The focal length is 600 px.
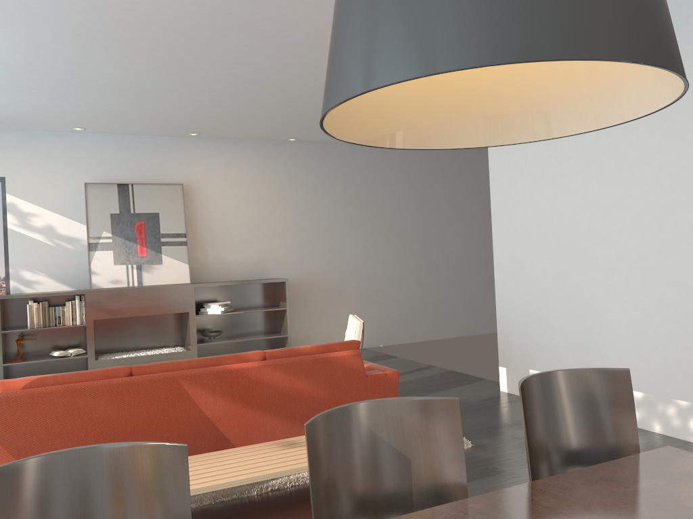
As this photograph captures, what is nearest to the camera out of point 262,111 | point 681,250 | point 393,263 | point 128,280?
point 681,250

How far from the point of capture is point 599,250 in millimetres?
4797

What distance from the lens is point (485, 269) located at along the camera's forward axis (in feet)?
33.6

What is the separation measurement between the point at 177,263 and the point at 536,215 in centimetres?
457

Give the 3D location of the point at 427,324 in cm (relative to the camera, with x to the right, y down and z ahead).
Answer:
(131, 113, 973)

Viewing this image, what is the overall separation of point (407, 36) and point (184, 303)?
704 centimetres

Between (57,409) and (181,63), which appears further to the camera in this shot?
(181,63)

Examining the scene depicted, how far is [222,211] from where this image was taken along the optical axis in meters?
8.35

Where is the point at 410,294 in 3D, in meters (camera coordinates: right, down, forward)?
(1.02, 0.64, 9.61)

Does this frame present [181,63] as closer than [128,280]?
Yes

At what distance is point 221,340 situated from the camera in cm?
779

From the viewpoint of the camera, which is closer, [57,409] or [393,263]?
[57,409]

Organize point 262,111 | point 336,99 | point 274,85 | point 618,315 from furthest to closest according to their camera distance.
point 262,111 > point 274,85 > point 618,315 > point 336,99

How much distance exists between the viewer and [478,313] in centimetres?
1016

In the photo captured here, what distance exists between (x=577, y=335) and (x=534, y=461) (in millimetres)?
3445

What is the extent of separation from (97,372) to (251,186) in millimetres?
5553

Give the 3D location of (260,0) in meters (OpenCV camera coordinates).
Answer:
(-0.58, -1.71, 4.03)

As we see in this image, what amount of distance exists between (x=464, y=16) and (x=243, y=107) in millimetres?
6289

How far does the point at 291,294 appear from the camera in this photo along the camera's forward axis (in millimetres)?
8748

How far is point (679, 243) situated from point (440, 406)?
3.22 m

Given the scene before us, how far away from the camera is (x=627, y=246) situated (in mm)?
4565

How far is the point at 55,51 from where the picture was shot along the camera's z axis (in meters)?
4.78

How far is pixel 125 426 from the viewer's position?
3230mm
